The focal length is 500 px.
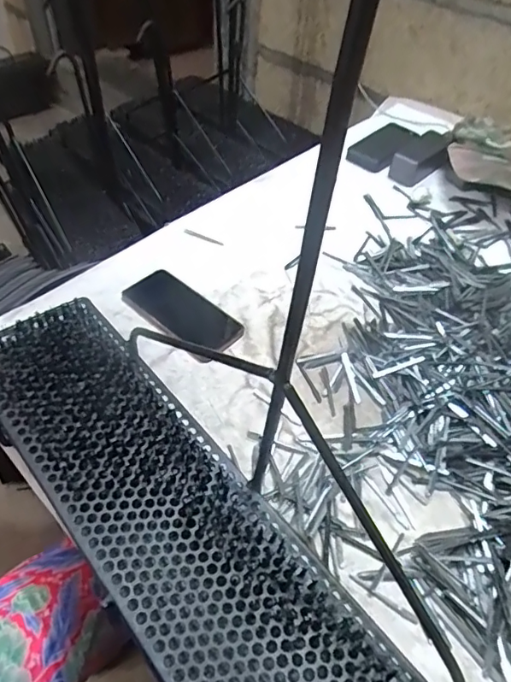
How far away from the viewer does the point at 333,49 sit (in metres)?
1.295

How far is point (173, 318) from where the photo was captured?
0.680 m

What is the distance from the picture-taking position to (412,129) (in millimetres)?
1020

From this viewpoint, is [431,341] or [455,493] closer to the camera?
[455,493]

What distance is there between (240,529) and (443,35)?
1113 mm

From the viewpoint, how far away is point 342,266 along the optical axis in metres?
0.763

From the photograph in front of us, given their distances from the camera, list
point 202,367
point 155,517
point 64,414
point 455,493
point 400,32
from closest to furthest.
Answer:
point 155,517
point 64,414
point 455,493
point 202,367
point 400,32

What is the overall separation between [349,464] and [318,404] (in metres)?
0.084

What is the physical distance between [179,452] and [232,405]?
0.133m

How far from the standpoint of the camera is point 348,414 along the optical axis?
0.592 metres

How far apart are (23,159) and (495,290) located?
0.980m

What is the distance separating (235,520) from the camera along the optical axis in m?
0.428

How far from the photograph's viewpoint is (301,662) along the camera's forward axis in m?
0.364

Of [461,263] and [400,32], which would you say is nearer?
[461,263]

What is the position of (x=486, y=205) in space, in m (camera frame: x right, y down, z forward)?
(0.420, -0.246, 0.917)

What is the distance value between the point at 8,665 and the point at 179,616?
201mm

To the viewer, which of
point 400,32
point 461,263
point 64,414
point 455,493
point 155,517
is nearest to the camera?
point 155,517

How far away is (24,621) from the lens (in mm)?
480

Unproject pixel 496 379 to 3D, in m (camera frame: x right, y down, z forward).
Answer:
(0.293, 0.046, 0.615)

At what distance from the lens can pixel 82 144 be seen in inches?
48.80

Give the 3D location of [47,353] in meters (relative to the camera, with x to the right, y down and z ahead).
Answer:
(-0.211, 0.013, 0.511)

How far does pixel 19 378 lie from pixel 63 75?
189.3 centimetres
